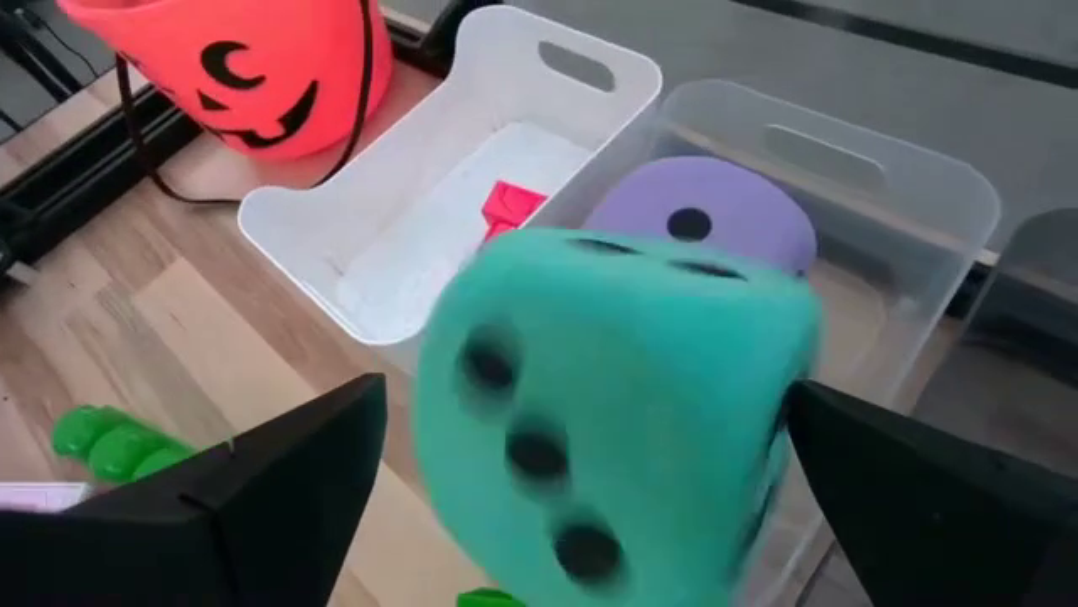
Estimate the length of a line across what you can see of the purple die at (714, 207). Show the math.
Actual size ≈ 8.0 cm
Opposite edges: (615, 186), (813, 229)
Size in pixels = √((813 - 615)² + (229 - 186)²) = 203 px
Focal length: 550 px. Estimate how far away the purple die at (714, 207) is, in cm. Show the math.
Distance = focal length × actual size / size in pixels = 550 × 8.0 / 203 = 21.7 cm
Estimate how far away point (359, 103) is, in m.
0.37
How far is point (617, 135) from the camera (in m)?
0.25
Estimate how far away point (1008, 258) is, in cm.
19.9
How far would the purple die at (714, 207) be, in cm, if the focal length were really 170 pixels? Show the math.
Distance = focal length × actual size / size in pixels = 170 × 8.0 / 203 = 6.7 cm
